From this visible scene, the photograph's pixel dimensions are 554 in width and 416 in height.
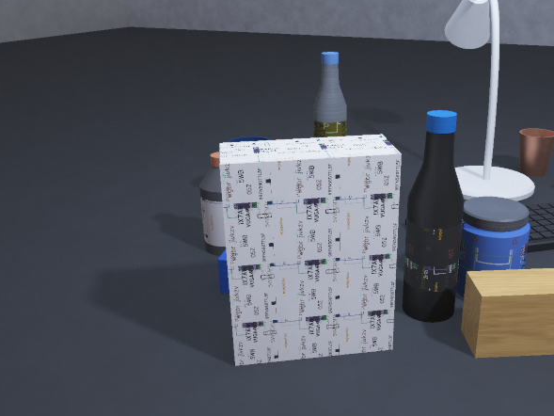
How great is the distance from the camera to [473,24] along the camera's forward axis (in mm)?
1096

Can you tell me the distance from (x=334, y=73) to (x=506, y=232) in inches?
19.36

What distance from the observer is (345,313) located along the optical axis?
59.0 centimetres

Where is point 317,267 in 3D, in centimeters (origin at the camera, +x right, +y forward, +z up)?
(3.9, 56.8, -5.7)

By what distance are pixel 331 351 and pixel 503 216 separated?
24.6 centimetres

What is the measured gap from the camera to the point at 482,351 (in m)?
0.590

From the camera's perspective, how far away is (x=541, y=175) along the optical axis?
3.566 feet

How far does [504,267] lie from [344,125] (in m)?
0.480

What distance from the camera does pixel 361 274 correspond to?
1.886 ft

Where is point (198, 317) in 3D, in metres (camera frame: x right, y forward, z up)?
(-0.090, 0.689, -0.126)

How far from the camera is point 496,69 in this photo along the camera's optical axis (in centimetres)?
97.1

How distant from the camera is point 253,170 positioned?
525mm

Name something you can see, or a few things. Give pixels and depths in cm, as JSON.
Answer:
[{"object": "bottle", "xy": [434, 226], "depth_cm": 61.3}, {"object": "block", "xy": [529, 312], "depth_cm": 57.3}, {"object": "box", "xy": [310, 246], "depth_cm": 55.8}]

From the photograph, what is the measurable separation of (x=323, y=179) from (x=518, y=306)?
23.4cm

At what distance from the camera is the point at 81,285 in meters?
0.772
